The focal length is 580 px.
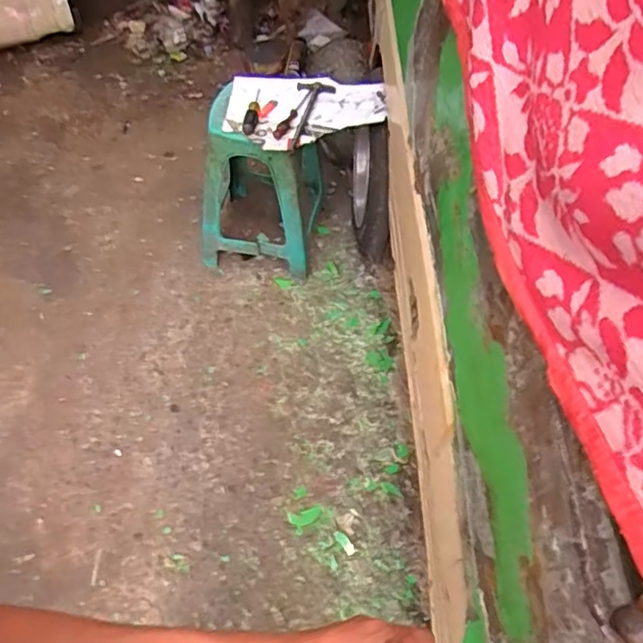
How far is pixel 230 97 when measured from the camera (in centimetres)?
146.5

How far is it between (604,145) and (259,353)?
3.987ft

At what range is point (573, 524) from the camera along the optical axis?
0.498 m

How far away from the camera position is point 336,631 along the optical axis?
41.2 centimetres

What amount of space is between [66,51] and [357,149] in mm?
1346

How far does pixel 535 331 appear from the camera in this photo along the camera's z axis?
1.858 feet

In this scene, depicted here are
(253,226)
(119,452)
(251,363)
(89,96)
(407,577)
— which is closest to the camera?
(407,577)

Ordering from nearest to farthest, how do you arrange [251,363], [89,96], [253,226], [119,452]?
[119,452]
[251,363]
[253,226]
[89,96]

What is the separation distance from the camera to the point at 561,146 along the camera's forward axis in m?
0.530

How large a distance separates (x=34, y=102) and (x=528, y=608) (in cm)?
235.6

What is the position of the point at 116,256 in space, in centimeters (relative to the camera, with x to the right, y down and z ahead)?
(-62.8, -19.6, 175.9)

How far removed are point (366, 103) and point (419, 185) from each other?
484 millimetres

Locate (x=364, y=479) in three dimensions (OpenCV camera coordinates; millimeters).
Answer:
(101, 384, 1411)

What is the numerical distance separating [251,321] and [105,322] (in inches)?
16.63

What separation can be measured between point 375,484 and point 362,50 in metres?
1.516

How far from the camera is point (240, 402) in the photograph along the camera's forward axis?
1.511 meters

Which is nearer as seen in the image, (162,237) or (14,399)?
(14,399)

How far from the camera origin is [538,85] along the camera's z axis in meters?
0.600

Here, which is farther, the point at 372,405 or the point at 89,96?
the point at 89,96

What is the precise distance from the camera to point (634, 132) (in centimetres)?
45.0

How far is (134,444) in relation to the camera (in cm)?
145.0

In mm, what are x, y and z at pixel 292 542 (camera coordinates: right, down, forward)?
(-69, 510, 1324)
